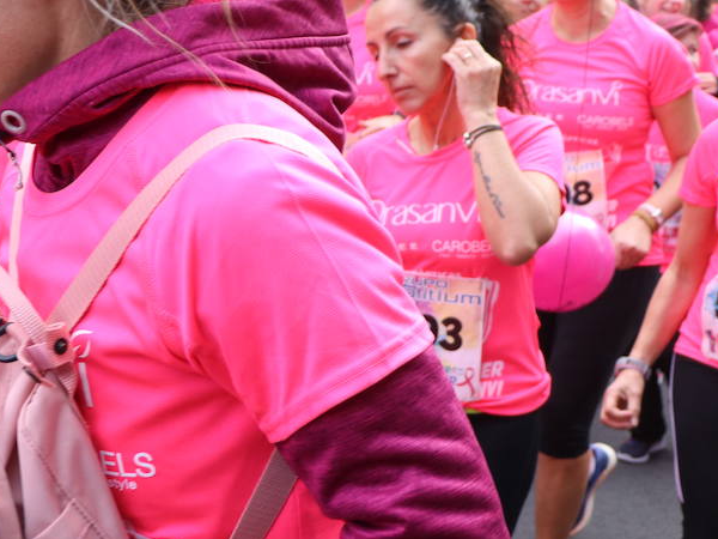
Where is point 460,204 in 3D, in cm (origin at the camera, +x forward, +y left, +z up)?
(361, -25, 16)

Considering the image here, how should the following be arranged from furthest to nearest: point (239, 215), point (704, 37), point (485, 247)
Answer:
point (704, 37)
point (485, 247)
point (239, 215)

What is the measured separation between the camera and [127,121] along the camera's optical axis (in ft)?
4.32

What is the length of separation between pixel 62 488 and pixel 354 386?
32 cm

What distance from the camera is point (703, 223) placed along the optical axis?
4.10 metres

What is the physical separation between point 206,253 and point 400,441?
0.75ft

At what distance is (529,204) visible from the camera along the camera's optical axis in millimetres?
3455

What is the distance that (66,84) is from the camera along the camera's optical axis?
1283mm

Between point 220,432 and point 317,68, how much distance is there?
1.23ft

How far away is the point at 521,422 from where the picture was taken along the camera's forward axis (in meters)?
3.64

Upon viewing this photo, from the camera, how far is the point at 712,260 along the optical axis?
13.4 feet

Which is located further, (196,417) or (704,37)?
(704,37)

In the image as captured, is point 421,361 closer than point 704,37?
Yes

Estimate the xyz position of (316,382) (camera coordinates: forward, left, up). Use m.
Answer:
(1.18, 0.04, -0.10)

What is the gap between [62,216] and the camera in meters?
1.35

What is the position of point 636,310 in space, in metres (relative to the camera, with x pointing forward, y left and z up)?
(4.91, -0.93, -0.14)

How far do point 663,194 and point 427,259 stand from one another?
69.3 inches

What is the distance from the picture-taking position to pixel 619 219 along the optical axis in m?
5.40

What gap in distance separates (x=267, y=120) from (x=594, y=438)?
5827 millimetres

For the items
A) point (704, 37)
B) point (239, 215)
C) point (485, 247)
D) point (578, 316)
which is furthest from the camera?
point (704, 37)

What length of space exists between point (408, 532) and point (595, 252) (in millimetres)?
3099

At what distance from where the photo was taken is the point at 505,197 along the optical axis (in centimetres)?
345

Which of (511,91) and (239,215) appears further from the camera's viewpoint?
(511,91)
